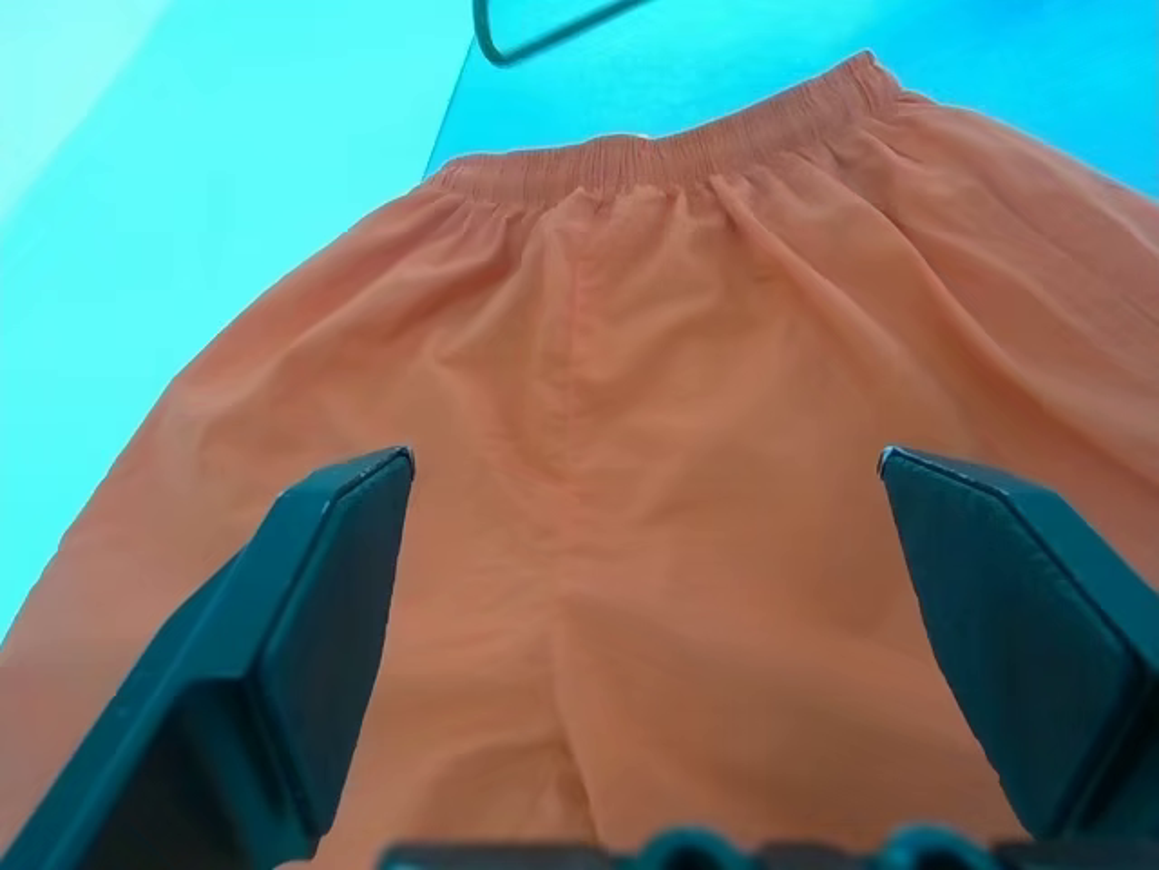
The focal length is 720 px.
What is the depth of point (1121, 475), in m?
0.199
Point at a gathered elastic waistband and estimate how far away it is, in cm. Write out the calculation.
Location: (806, 113)
Edges: (474, 197), (898, 86)
Span in pixels = √((898 − 474)² + (197 − 86)²) = 438 px
Real span ≈ 19.6 cm
Distance = focal length × real span / span in pixels = 720 × 19.6 / 438 = 32.2 cm
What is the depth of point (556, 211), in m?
0.328
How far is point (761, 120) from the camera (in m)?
0.318
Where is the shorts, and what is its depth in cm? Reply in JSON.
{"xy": [645, 354], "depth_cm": 27.5}
